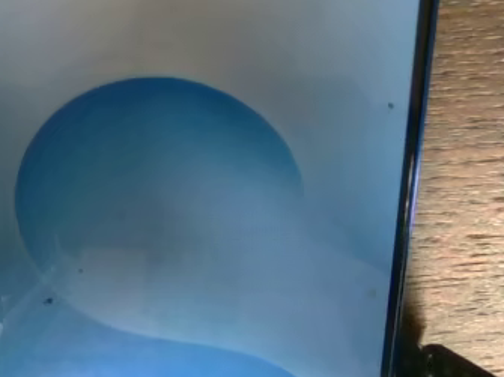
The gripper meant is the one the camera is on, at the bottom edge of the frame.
(1) In image space from the wrist cam, does the gripper go up or down toward the phone?
Solution: Up
(2) Guess how far the phone is from the lens. No need to be exact.
Solution: 3 inches
